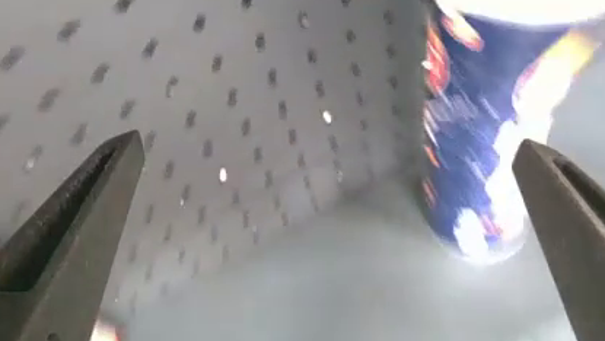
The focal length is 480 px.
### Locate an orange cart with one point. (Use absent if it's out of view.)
absent

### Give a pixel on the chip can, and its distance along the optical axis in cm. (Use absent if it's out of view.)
x=509, y=85, 21 centimetres

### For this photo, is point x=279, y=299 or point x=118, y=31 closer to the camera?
point x=118, y=31

